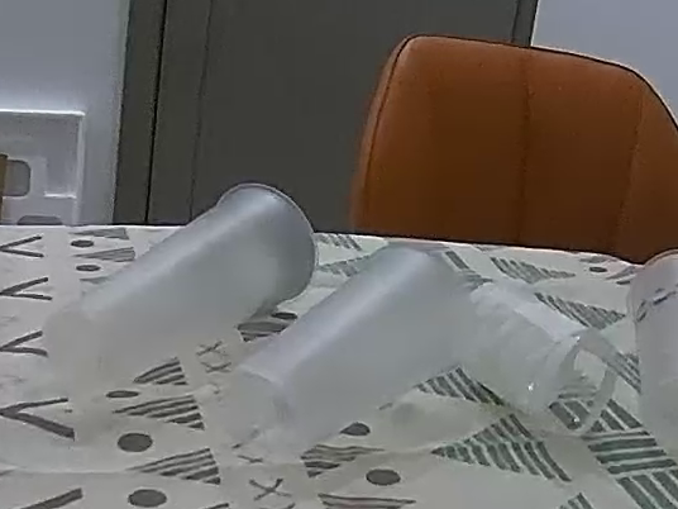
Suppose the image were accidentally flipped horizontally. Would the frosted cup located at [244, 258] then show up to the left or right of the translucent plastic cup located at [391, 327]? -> Right
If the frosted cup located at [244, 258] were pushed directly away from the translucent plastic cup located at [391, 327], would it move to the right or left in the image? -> Left
